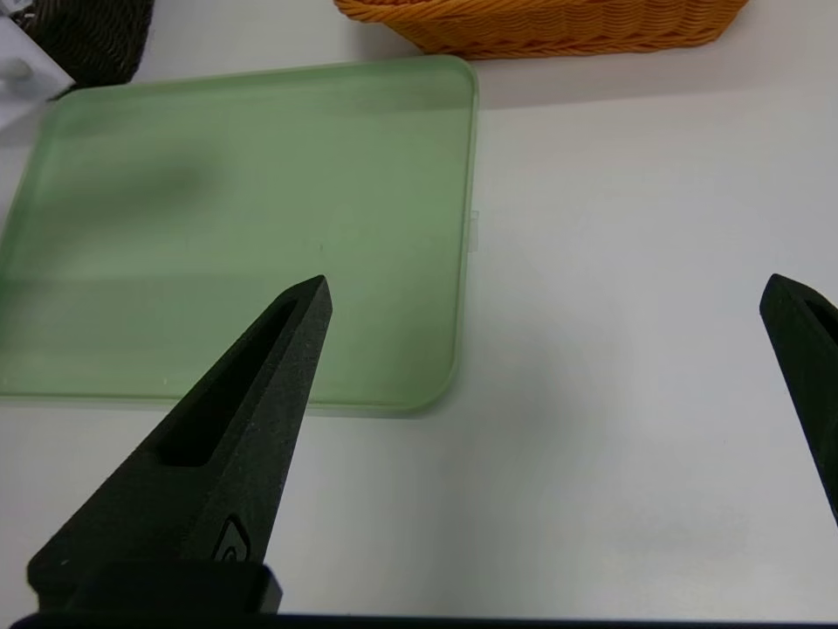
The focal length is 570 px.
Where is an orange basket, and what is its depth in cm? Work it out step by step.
Pixel: (477, 29)
Endpoints: (393, 29), (724, 29)
Size in the image = 724 - 393 = 331 px
Real size ≈ 22.6 cm
Distance = focal length * real size / size in the image = 570 * 22.6 / 331 = 38.9 cm
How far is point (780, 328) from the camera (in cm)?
11.2
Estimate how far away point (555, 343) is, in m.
0.350
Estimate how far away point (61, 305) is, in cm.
42.4
